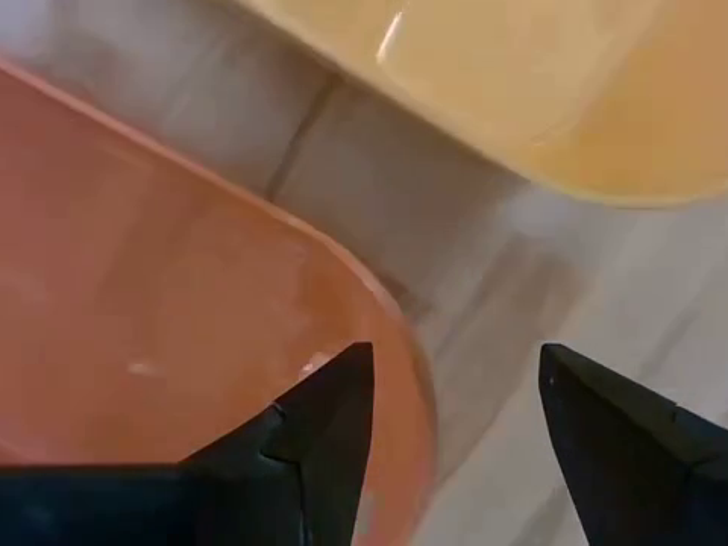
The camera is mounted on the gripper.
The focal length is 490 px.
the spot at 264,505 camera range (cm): 4.8
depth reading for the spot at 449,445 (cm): 22.7
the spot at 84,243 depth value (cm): 22.7
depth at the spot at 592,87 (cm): 19.5
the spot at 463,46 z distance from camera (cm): 19.8
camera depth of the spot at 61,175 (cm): 22.3
